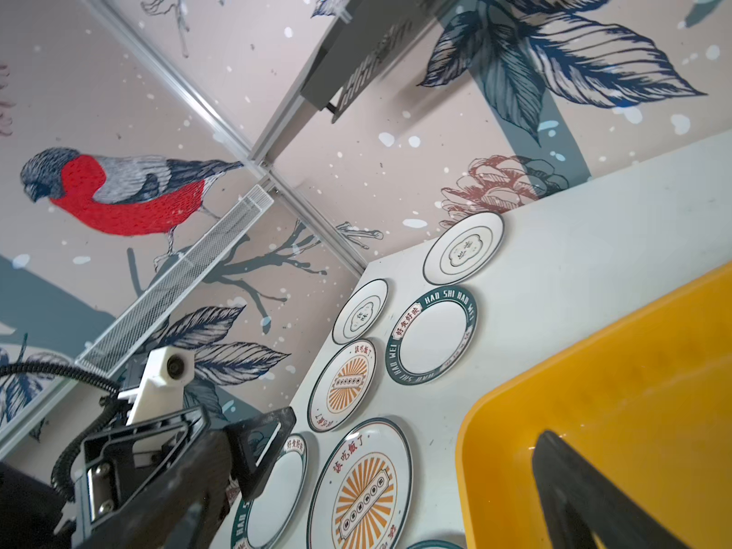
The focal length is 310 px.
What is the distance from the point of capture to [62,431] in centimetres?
56.3

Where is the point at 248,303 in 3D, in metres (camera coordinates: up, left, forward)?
(-0.066, 0.289, 0.779)

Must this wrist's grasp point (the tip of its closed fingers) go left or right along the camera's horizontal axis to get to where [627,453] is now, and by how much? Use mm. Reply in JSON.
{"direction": "right", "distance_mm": 208}

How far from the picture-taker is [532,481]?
27.8cm

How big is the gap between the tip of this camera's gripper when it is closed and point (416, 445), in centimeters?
34.8

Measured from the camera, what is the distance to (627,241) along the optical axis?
0.362 meters

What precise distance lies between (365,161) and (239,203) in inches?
12.34

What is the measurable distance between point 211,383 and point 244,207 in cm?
38.3

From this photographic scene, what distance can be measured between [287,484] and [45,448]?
1.354ft

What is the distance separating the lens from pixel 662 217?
0.348 m

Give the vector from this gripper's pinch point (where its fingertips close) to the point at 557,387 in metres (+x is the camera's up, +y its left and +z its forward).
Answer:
(-0.046, -0.168, 0.175)

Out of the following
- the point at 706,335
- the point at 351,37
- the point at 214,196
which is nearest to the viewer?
the point at 706,335

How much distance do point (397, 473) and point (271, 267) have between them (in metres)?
0.583

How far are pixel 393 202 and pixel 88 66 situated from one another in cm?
69.5

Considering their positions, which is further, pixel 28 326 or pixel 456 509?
pixel 28 326

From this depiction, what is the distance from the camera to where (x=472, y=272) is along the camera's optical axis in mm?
529

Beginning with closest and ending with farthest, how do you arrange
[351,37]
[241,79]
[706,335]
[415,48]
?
[706,335]
[351,37]
[415,48]
[241,79]

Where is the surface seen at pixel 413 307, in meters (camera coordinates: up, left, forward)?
(-0.058, -0.092, 0.576)

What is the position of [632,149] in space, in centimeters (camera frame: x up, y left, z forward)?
(17.2, -39.6, 43.2)

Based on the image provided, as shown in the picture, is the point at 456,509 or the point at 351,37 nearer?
the point at 456,509

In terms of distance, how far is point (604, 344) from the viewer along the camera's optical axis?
25.0 centimetres

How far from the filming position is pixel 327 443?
532 millimetres

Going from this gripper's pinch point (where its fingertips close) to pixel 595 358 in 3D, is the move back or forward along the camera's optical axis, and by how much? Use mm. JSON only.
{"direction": "forward", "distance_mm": 160}

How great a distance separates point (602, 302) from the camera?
338 millimetres

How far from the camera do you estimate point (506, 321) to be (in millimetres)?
418

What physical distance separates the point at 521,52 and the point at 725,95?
24.7 cm

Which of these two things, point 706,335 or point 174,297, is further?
point 174,297
